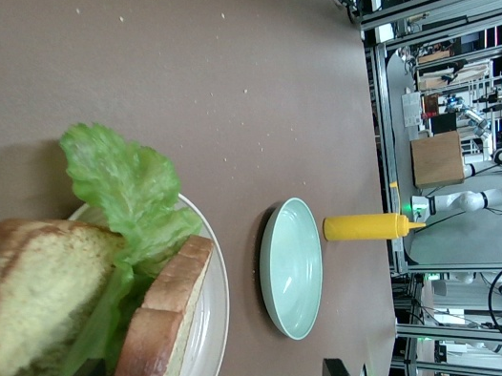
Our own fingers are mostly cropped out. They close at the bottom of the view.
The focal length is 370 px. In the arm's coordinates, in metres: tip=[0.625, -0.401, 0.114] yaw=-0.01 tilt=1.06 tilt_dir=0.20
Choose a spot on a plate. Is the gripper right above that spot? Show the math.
Plate: pixel (289, 260)
Where the gripper would land: (173, 359)
Error right in the picture ~ 0.372 m
Error up in the picture ~ 0.048 m
Picture right, in the arm's axes = (cos(yaw), sin(yaw)) = (cos(-0.01), sin(-0.01)) = (1.000, -0.010)
Picture up, in the arm's axes = (-sin(yaw), cos(yaw)) = (0.010, 1.000)
Move = error right * picture right + error up * picture up = 0.372 * (1.000, -0.010) + 0.048 * (0.010, 1.000) = (0.372, 0.044) m
Goal = tip + move = (0.625, -0.401) + (0.372, 0.044) = (0.997, -0.357) m
Length of the move = sqrt(0.372**2 + 0.044**2) = 0.375 m
Lined up (within 0.02 m)? 0.375 >= 0.02, so no
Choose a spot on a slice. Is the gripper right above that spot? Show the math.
Slice: pixel (32, 280)
Where the gripper would land: (173, 359)
Error right in the picture ~ -0.045 m
Error up in the picture ~ 0.040 m
Picture right, in the arm's axes = (cos(yaw), sin(yaw)) = (cos(-0.01), sin(-0.01)) = (1.000, -0.010)
Picture up, in the arm's axes = (-sin(yaw), cos(yaw)) = (0.010, 1.000)
Move = error right * picture right + error up * picture up = -0.045 * (1.000, -0.010) + 0.040 * (0.010, 1.000) = (-0.045, 0.040) m
Goal = tip + move = (0.625, -0.401) + (-0.045, 0.040) = (0.580, -0.361) m
Length of the move = sqrt((-0.045)**2 + 0.040**2) = 0.060 m
Lined up (within 0.02 m)? 0.060 >= 0.02, so no
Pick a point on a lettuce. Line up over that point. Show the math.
Lettuce: pixel (124, 178)
Where the gripper would land: (173, 359)
Error right in the picture ~ 0.013 m (as if seen from straight overhead; perspective puts the point's pixel left of the landing spot)
Error up in the picture ~ 0.097 m
Picture right, in the arm's axes = (cos(yaw), sin(yaw)) = (cos(-0.01), sin(-0.01)) = (1.000, -0.010)
Picture up, in the arm's axes = (-sin(yaw), cos(yaw)) = (0.010, 1.000)
Move = error right * picture right + error up * picture up = 0.013 * (1.000, -0.010) + 0.097 * (0.010, 1.000) = (0.014, 0.097) m
Goal = tip + move = (0.625, -0.401) + (0.014, 0.097) = (0.639, -0.304) m
Length of the move = sqrt(0.014**2 + 0.097**2) = 0.098 m
Lined up before the move (within 0.02 m)? 0.098 >= 0.02, so no
